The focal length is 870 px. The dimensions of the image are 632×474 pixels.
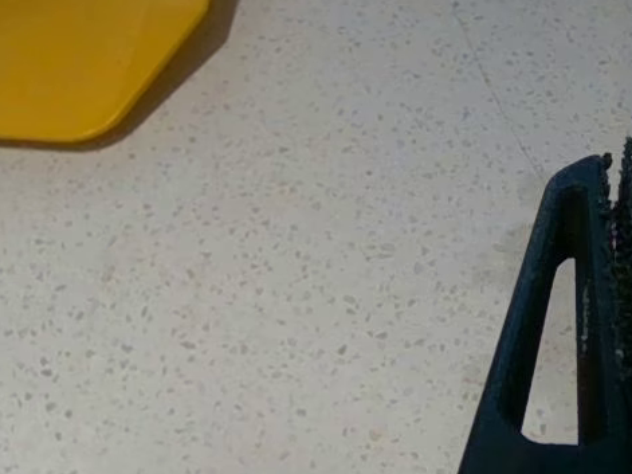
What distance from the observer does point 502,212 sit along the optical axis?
1.202 feet

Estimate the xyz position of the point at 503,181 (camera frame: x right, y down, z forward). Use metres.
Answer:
(0.083, -0.024, 0.374)

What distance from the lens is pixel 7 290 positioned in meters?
0.380

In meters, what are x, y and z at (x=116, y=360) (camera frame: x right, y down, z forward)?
(-0.075, 0.048, 0.367)

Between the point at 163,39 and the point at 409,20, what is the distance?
0.114 meters

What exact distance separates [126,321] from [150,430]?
1.79 inches

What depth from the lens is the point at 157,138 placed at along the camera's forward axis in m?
0.412

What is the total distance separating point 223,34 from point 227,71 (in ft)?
0.080

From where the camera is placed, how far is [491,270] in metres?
0.354

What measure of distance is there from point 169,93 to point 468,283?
169 millimetres

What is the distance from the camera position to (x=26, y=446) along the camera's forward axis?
0.357 metres

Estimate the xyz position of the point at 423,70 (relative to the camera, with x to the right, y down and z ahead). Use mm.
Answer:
(51, -78, 407)

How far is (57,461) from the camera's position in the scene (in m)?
0.353

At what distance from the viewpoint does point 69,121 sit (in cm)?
42.1

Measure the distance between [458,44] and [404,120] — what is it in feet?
0.166

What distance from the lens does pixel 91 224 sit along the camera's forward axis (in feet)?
1.278

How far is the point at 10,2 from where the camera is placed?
46.5cm

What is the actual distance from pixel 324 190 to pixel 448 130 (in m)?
0.062
